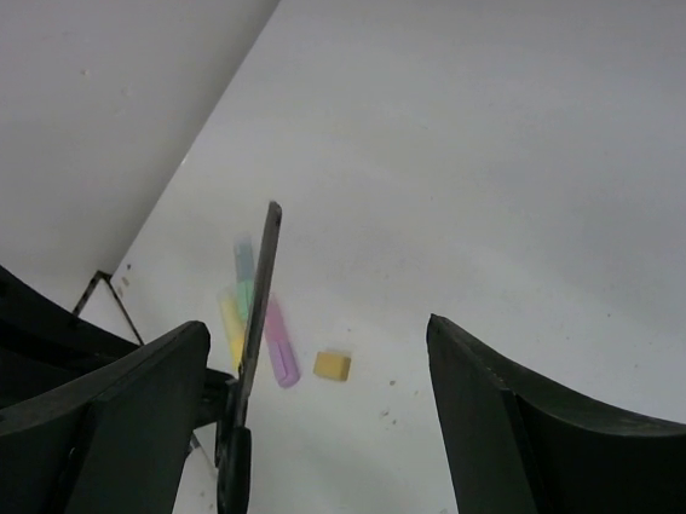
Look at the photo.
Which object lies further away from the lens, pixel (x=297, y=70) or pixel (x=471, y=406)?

Pixel (x=297, y=70) lies farther out.

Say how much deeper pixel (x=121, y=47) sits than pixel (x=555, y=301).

Around 12.6 inches deeper.

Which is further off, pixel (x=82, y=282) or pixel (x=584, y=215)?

Pixel (x=82, y=282), it's more distant.

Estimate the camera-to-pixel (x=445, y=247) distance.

Its depth is about 16.8 inches.

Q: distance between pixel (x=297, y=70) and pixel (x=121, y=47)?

Just about 10.2 inches.

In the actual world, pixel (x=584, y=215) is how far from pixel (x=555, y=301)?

I'd say 2.7 inches.

